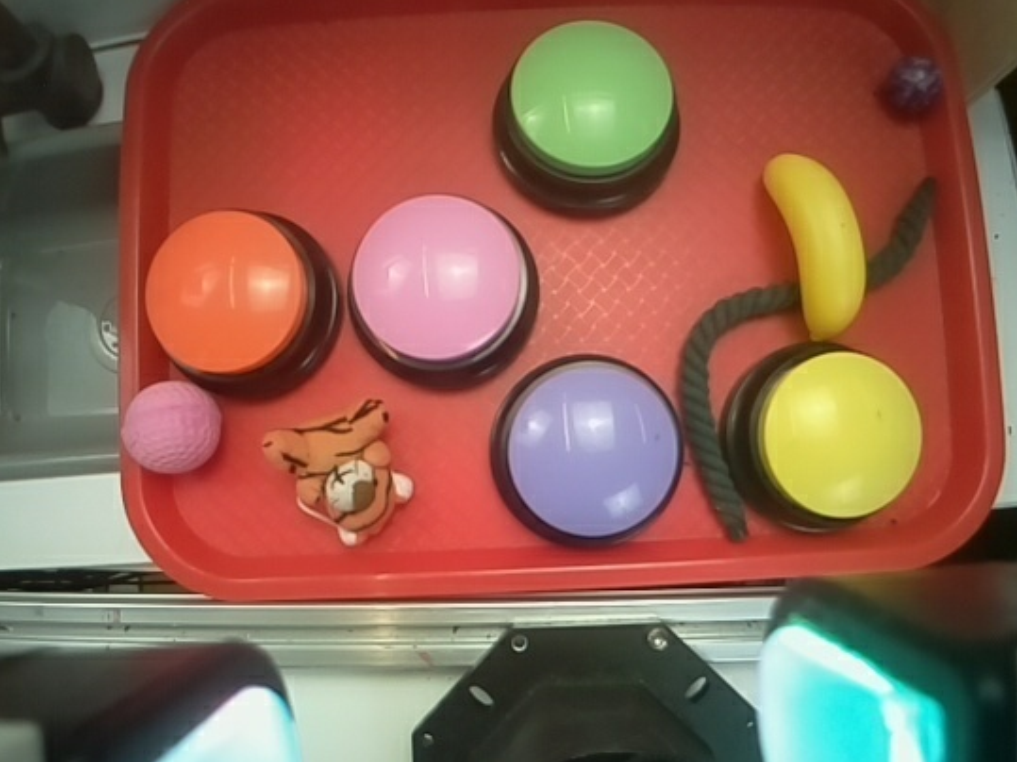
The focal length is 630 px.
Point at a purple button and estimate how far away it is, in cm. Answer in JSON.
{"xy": [589, 447], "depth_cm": 25.9}
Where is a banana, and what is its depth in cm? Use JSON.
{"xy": [816, 244], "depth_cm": 25.8}
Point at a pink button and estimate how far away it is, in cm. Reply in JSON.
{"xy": [444, 280], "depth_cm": 26.0}
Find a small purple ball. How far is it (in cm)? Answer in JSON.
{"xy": [910, 85], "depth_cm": 27.4}
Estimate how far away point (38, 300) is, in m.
0.287
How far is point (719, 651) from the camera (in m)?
0.283
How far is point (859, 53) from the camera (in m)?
0.296
